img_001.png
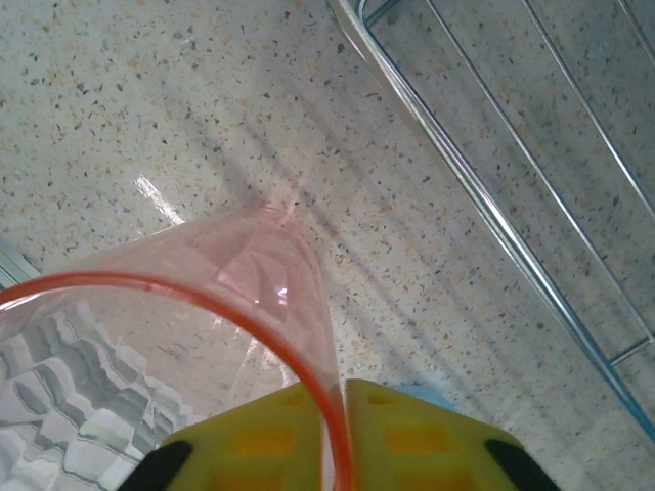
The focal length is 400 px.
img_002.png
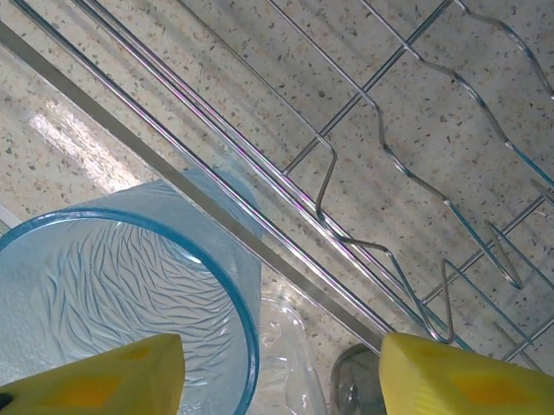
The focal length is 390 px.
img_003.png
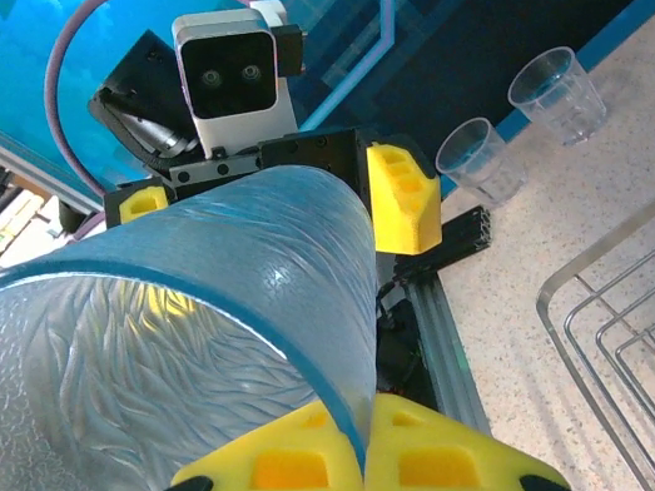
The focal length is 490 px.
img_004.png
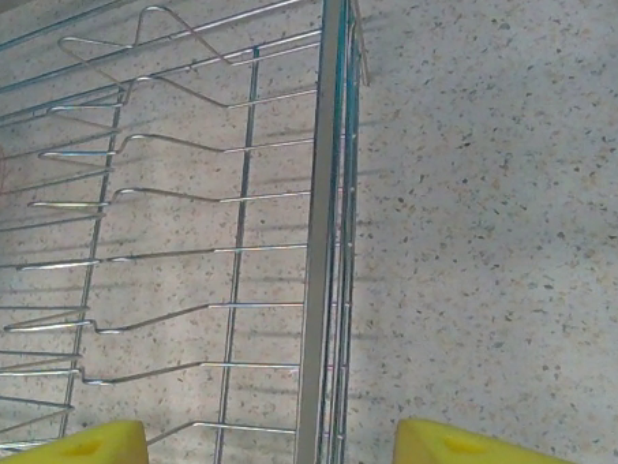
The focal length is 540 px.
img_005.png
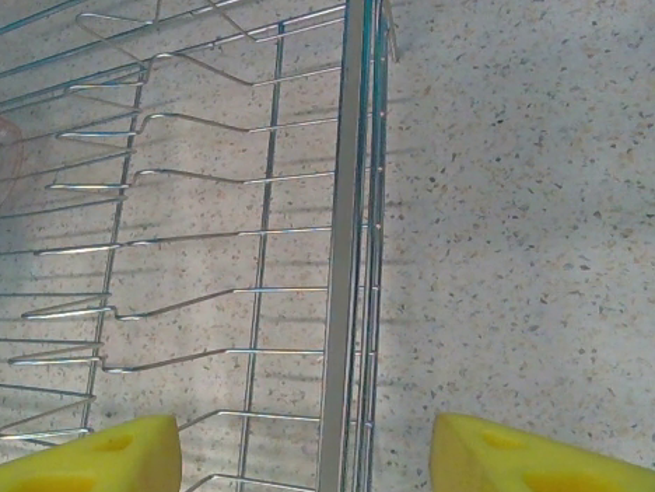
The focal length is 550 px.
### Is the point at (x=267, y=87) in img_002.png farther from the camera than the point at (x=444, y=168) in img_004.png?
No.

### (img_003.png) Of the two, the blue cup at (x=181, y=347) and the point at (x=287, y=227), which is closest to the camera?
point at (x=287, y=227)

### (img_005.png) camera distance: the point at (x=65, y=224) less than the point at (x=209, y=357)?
No.

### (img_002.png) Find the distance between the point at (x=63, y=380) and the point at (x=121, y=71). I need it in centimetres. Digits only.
19

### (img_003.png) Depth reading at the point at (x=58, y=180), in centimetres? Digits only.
76

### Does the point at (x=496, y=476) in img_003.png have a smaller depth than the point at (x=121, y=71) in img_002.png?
Yes.

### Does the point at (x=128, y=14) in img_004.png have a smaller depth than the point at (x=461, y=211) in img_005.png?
No.

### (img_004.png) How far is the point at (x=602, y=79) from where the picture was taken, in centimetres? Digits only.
27

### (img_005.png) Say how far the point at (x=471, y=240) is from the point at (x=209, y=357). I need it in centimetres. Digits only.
16

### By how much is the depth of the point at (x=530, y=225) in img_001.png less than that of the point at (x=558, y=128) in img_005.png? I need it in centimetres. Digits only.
6

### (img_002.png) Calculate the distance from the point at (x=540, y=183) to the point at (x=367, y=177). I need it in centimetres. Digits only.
10

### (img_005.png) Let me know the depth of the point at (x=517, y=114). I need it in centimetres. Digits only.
27

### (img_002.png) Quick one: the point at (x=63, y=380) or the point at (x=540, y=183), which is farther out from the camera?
point at (x=540, y=183)

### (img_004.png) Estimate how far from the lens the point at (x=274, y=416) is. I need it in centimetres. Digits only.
28

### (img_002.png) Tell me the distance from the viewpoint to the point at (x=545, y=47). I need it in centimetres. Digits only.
21

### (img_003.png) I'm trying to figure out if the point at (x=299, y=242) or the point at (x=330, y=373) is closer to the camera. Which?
point at (x=330, y=373)

